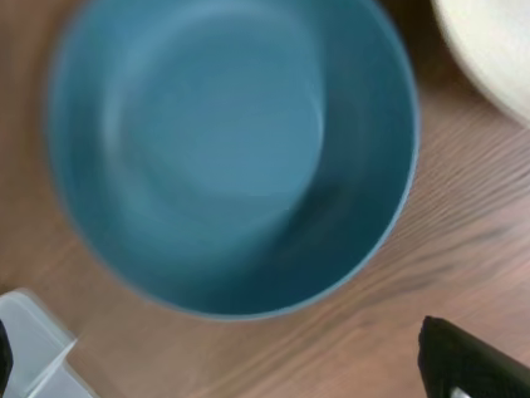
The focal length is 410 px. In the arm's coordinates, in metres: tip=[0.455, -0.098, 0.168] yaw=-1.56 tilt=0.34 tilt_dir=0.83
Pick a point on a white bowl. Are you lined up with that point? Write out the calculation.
White bowl: at (523, 16)
Spot straight below the gripper: (275, 195)
Gap right in the image ≈ 0.123 m
Gap up in the image ≈ 0.103 m
Image right, in the arm's axes = (cos(yaw), sin(yaw)) = (cos(-1.56), sin(-1.56)) = (0.011, -1.000)
Image up, in the arm's axes = (-sin(yaw), cos(yaw)) = (1.000, 0.011)
Move = gap right × image right + gap up × image up = 0.123 × (0.011, -1.000) + 0.103 × (1.000, 0.011) = (0.104, -0.122) m
New position = tip + move = (0.455, -0.098) + (0.104, -0.122) = (0.559, -0.220) m
Distance to move = √(0.104² + (-0.122)²) = 0.160 m
Lined up (within 0.02 m)? 0.160 ≥ 0.02, so no
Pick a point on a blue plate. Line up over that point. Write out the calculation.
Blue plate: at (231, 121)
Spot straight below the gripper: (275, 195)
Gap right in the image ≈ -0.029 m
Gap up in the image ≈ 0.047 m
Image right, in the arm's axes = (cos(yaw), sin(yaw)) = (cos(-1.56), sin(-1.56)) = (0.011, -1.000)
Image up, in the arm's axes = (-sin(yaw), cos(yaw)) = (1.000, 0.011)
Move = gap right × image right + gap up × image up = -0.029 × (0.011, -1.000) + 0.047 × (1.000, 0.011) = (0.047, 0.030) m
New position = tip + move = (0.455, -0.098) + (0.047, 0.030) = (0.502, -0.068) m
Distance to move = √(0.047² + 0.030²) = 0.056 m
Lined up before moving (within 0.02 m)? 0.056 ≥ 0.02, so no
